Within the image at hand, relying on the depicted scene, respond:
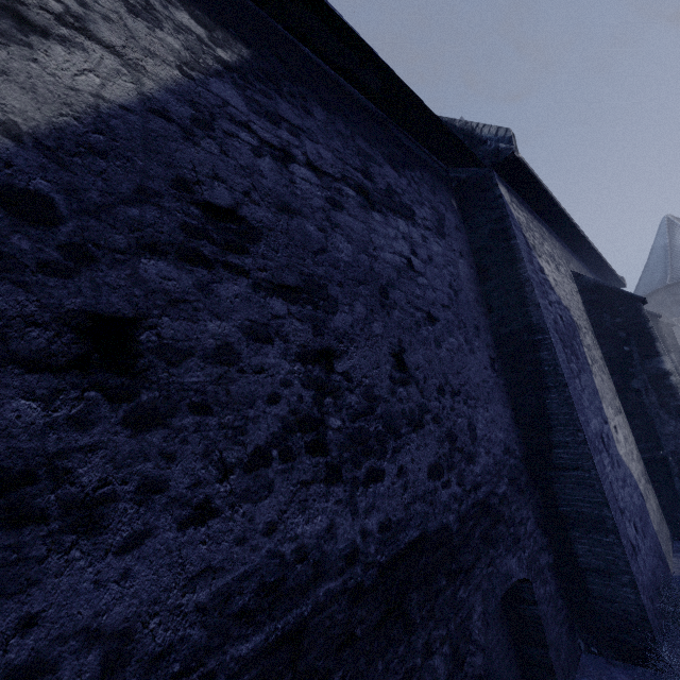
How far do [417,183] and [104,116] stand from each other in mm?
3888

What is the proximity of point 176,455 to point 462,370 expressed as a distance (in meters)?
3.37

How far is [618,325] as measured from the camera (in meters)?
7.50

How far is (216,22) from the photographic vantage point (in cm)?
278

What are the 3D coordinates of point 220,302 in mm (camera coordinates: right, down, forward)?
(-713, -225, 2029)

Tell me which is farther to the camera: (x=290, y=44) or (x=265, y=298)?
(x=290, y=44)

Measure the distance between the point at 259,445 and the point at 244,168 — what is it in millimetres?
1970

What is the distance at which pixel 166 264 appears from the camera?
187cm

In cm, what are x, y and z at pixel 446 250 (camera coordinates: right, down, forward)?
(152, -128, 484)

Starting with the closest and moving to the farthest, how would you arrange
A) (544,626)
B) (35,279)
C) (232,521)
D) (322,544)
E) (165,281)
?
(35,279), (232,521), (165,281), (322,544), (544,626)

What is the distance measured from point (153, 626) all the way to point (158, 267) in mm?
1628

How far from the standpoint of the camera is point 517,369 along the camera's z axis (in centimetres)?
510

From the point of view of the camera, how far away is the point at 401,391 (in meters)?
3.03

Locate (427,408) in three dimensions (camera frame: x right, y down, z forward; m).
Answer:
(0.85, 0.66, 3.28)

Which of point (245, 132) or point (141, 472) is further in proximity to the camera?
point (245, 132)

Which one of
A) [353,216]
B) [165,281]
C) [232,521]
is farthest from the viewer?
[353,216]

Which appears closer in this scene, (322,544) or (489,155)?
(322,544)

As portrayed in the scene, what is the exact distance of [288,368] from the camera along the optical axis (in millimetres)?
2234

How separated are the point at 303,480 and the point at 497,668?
3.58 meters

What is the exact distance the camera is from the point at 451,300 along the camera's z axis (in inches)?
175

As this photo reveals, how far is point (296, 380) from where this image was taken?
2.25 meters

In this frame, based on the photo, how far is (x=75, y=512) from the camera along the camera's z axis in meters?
1.31

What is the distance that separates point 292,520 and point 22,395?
1.39 meters
